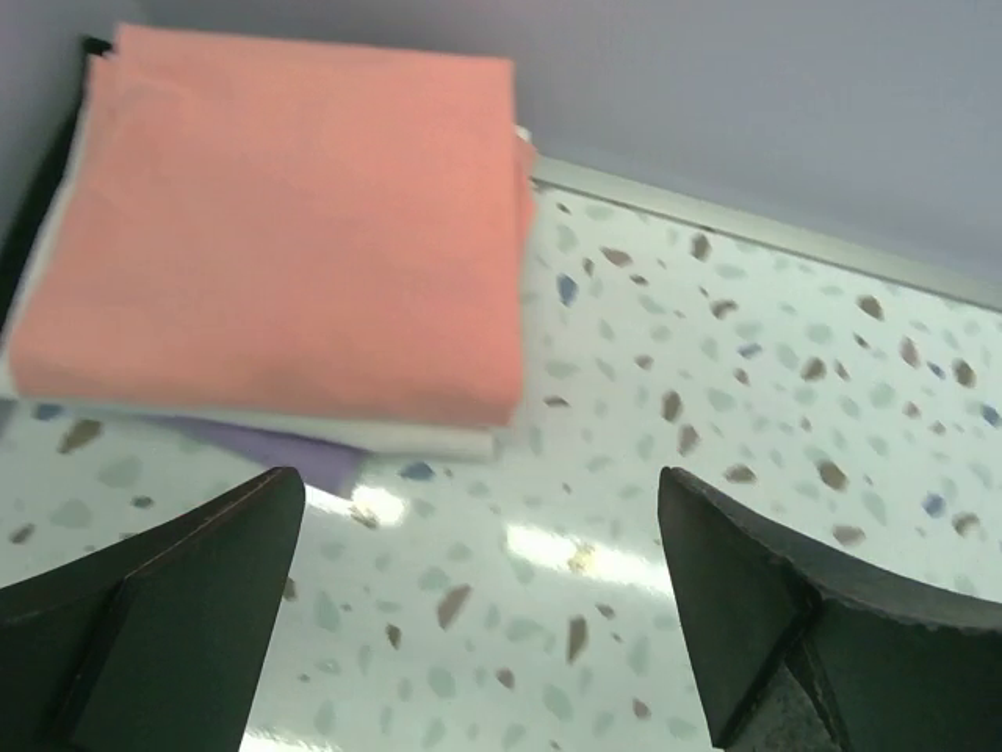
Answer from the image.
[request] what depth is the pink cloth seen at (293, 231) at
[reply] It's about 33.1 centimetres away.
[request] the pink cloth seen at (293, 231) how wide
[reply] Approximately 24.5 centimetres.
